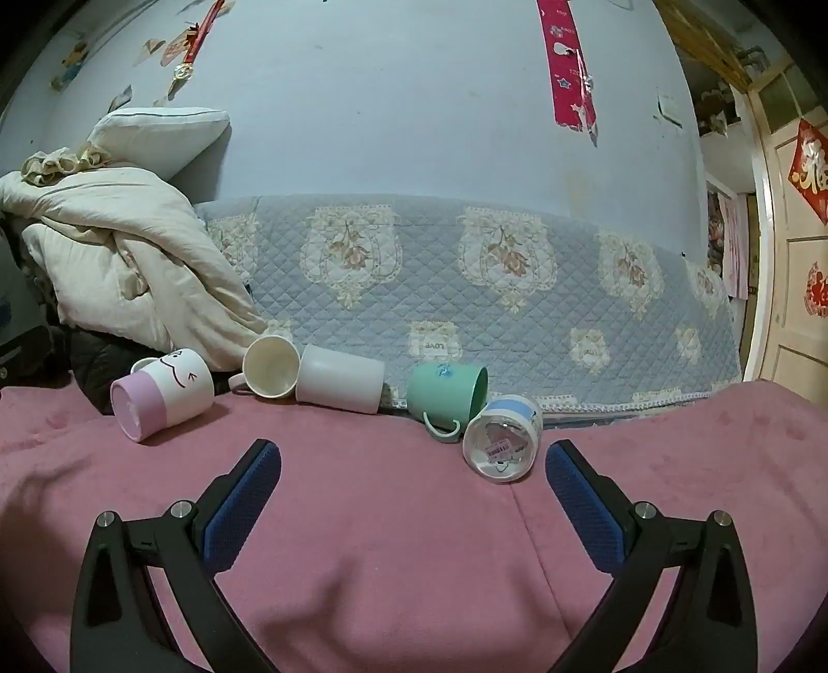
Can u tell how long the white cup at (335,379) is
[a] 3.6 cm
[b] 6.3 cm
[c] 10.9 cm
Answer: c
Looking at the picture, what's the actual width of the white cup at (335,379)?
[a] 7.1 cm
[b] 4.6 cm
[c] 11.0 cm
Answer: a
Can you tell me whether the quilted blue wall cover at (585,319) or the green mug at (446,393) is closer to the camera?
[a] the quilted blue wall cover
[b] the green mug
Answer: b
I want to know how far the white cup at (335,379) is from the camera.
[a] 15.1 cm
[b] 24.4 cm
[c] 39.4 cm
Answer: c
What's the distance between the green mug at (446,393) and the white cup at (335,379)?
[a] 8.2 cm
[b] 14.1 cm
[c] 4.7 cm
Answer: b
